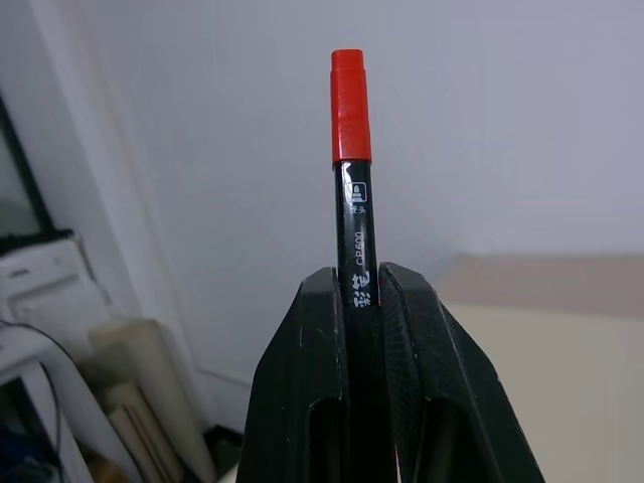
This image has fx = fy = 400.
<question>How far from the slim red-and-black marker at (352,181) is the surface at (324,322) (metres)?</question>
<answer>about 0.045m</answer>
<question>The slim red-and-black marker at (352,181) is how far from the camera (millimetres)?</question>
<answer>about 103mm</answer>
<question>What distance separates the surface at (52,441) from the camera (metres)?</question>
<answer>about 0.897m</answer>
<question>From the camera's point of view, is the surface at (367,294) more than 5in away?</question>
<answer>no</answer>
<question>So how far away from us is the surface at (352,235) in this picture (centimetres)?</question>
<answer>about 9.9cm</answer>
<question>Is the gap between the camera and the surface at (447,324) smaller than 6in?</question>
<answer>yes</answer>
